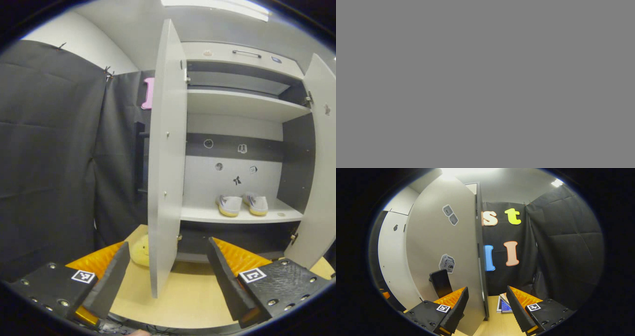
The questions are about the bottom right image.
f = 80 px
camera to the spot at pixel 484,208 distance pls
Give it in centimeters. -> The spot at pixel 484,208 sits about 84.3 centimeters away.
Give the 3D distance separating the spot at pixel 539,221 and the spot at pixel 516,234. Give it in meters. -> Around 0.332 meters.
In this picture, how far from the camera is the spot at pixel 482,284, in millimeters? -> The depth is 294 millimeters.
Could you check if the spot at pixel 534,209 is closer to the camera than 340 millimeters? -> No
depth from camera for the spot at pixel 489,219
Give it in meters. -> Estimated at 0.821 meters.
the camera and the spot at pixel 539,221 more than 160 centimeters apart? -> No
